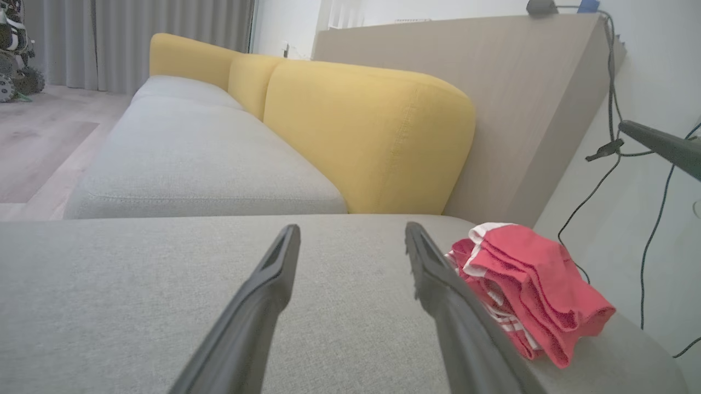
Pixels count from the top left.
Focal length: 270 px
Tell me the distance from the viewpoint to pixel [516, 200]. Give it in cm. 74.4 cm, roughly.
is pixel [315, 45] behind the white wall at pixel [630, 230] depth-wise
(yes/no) yes
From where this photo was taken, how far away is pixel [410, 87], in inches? Roughly 26.2 in from the viewpoint.
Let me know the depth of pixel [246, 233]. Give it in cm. 36.7 cm from the camera.
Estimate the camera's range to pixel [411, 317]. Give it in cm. Approximately 28.5 cm.
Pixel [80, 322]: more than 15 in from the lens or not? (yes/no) no
